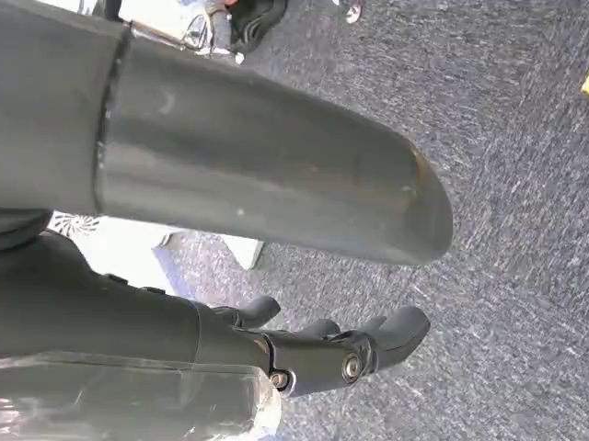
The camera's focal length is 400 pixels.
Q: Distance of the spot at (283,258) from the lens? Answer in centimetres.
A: Approximately 130.6 cm
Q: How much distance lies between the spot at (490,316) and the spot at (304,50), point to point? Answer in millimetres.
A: Approximately 949 mm
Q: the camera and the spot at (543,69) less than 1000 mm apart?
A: Yes
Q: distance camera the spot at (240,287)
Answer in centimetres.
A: Approximately 149.0 cm
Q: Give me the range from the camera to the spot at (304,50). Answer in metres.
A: Approximately 1.258 m
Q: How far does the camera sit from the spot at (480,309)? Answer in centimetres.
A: Approximately 79.2 cm
